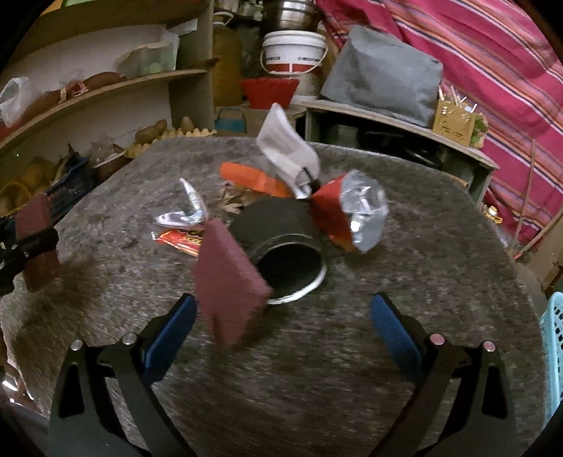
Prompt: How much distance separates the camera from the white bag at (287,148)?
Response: about 186 millimeters

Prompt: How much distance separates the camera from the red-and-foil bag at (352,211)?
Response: about 148 millimeters

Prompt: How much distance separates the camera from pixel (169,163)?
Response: about 347 millimeters

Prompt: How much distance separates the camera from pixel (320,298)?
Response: about 157 millimeters

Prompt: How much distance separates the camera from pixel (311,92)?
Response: about 847 millimeters

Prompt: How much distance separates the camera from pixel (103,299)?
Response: about 139 millimeters

